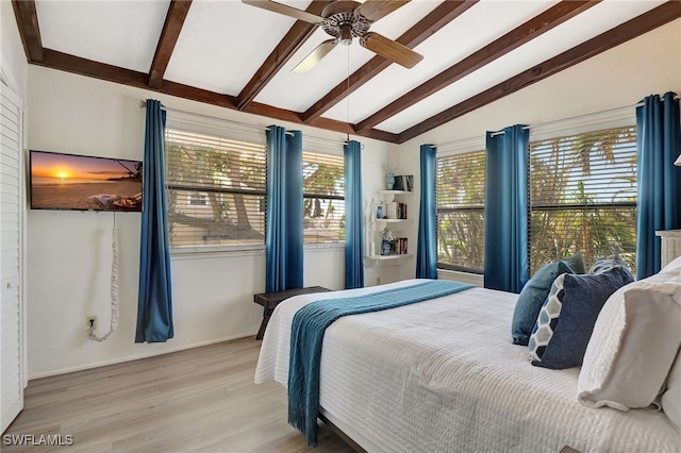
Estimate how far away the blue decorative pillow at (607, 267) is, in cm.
168.4
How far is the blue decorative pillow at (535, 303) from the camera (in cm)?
160.2
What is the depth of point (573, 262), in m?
1.86
